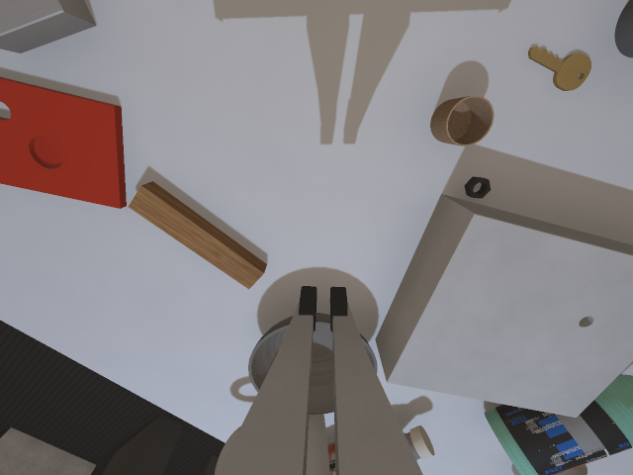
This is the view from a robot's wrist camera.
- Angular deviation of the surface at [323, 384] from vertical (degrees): 36
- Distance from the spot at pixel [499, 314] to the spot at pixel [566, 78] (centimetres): 18.1
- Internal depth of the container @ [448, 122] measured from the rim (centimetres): 2.6
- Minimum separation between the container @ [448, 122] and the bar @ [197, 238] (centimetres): 18.2
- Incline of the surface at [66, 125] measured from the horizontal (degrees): 0
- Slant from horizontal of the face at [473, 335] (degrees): 0
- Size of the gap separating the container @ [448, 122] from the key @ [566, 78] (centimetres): 4.7
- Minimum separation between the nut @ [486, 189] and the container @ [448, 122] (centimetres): 3.4
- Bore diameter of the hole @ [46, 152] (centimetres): 2.5
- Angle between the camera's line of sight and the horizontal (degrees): 66
